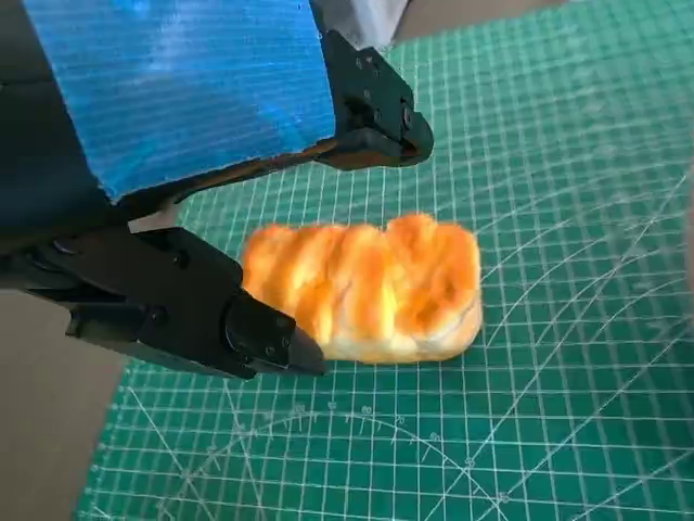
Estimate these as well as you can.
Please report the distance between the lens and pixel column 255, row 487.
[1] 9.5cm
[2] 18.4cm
[2] 18.4cm
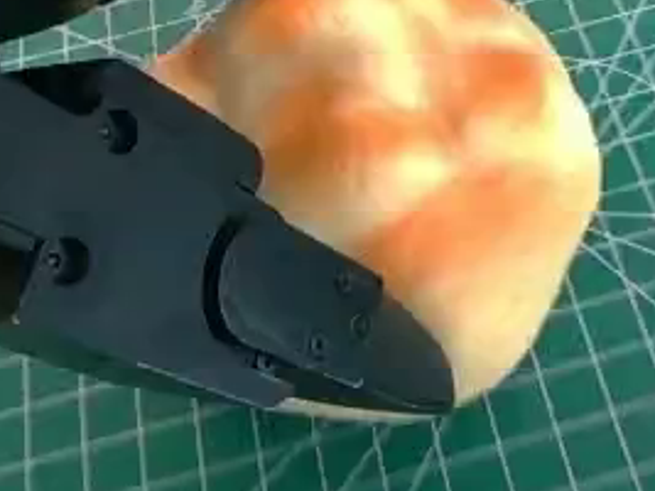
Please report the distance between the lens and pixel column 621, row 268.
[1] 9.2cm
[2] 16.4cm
[2] 16.4cm
